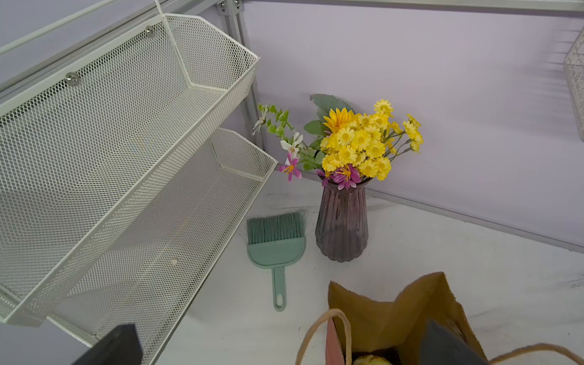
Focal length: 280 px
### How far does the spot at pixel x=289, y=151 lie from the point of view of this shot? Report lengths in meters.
The spot at pixel x=289, y=151 sits about 0.373m away.

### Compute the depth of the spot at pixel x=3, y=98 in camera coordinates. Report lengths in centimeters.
Estimated at 26.1cm.

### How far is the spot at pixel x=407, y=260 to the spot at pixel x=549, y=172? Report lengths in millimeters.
I'd say 270mm.

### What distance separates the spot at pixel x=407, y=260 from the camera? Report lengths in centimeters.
Estimated at 54.0cm.

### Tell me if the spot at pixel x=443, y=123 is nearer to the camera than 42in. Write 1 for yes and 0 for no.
1

